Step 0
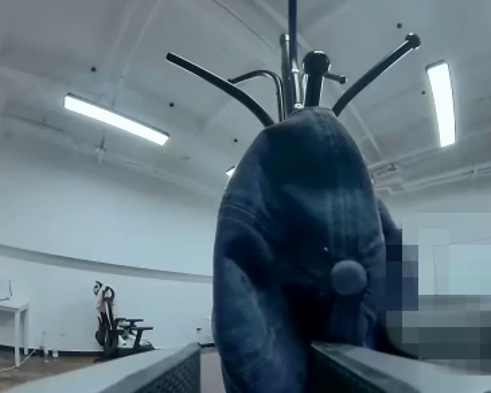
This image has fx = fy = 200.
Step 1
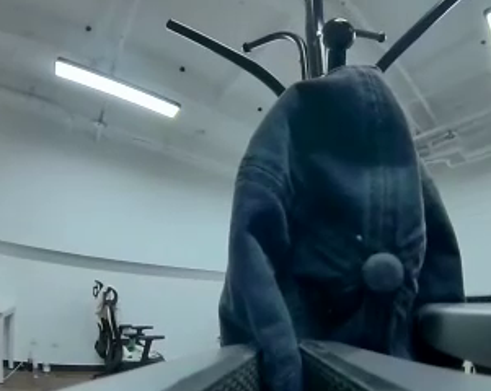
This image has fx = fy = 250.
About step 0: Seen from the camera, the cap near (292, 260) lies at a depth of 0.09 m.
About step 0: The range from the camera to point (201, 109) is 2.66 m.
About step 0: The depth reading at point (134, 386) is 0.05 m.
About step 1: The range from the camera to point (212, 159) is 3.81 m.
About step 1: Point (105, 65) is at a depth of 2.42 m.
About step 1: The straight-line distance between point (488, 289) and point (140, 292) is 4.42 m.
